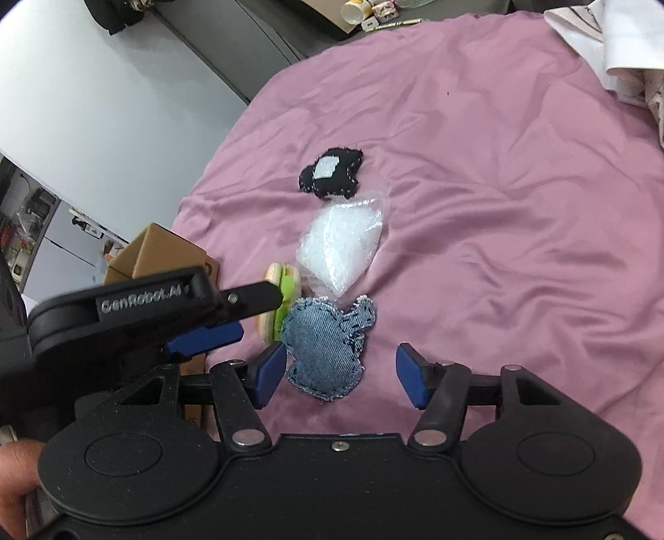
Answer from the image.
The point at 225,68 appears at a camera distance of 1.23 meters.
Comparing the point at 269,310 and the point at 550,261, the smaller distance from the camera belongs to the point at 550,261.
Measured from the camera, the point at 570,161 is 0.15 meters away.
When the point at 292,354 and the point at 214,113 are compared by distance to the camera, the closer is the point at 292,354.
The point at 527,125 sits 0.18 meters from the camera.
